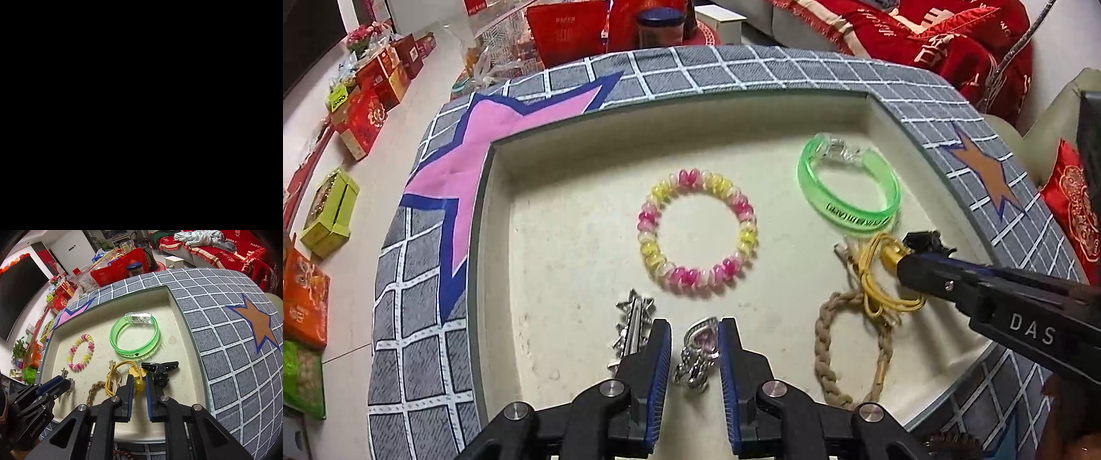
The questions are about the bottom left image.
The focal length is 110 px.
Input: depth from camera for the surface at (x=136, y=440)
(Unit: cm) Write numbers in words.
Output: Eight centimetres.
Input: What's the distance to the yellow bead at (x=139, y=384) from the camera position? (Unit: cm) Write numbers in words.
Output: Twelve centimetres.
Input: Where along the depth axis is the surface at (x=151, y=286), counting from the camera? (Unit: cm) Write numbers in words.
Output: Twenty-three centimetres.
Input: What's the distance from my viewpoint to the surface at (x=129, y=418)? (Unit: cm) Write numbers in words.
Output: Six centimetres.
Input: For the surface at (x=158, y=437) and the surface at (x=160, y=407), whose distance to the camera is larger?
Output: The surface at (x=158, y=437).
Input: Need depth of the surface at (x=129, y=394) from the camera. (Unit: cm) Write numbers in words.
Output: Eight centimetres.
